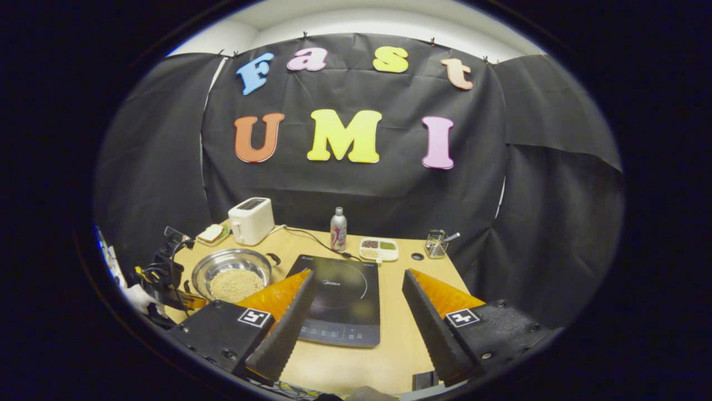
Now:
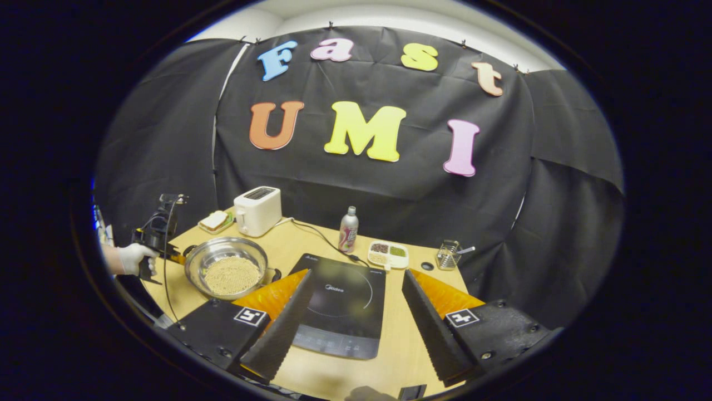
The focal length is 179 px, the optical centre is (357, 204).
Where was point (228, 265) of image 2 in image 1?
[233, 276]
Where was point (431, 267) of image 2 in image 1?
[422, 257]
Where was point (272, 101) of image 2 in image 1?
[254, 115]
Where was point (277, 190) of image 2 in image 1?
[267, 200]
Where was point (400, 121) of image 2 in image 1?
[376, 123]
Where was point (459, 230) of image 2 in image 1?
[445, 221]
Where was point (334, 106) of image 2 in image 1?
[312, 114]
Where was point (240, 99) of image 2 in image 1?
[223, 115]
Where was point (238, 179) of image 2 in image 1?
[228, 193]
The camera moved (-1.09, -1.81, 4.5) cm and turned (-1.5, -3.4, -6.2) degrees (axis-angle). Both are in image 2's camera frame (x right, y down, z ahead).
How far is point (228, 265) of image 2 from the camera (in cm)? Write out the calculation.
In image 1: (233, 276)
Lens distortion: too large to triangulate
Depth: about 42.0 cm
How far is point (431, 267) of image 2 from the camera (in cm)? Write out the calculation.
In image 1: (422, 257)
Lens distortion: too large to triangulate
Depth: about 58.8 cm
